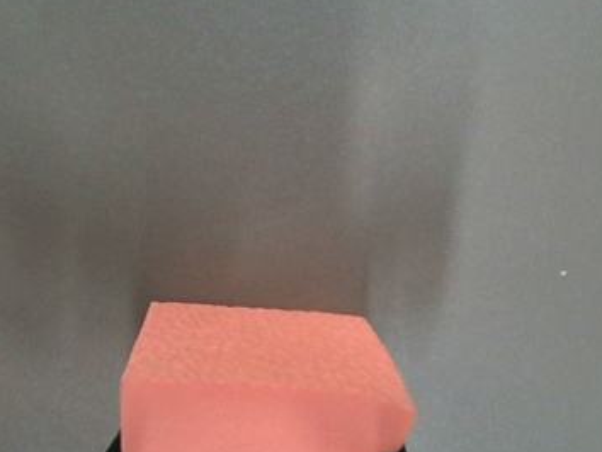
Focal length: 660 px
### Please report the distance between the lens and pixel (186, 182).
approximately 7.1 in

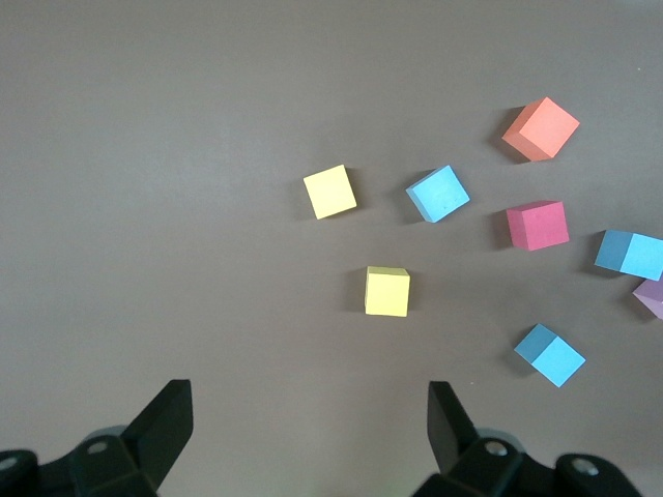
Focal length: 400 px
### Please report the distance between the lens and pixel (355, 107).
approximately 24.2 in

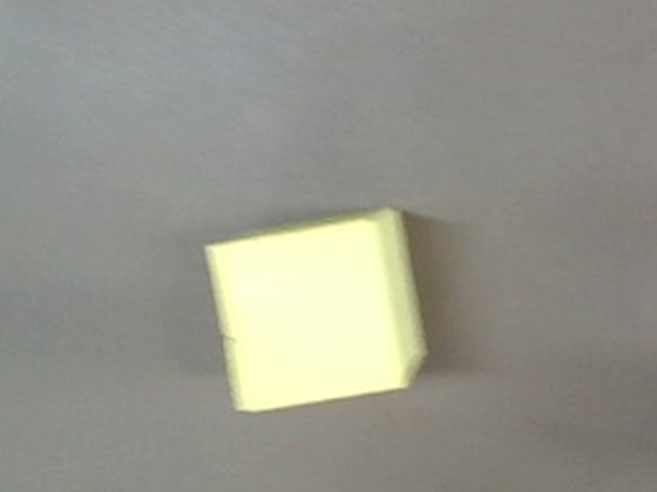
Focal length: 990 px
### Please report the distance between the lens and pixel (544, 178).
approximately 15.7 in

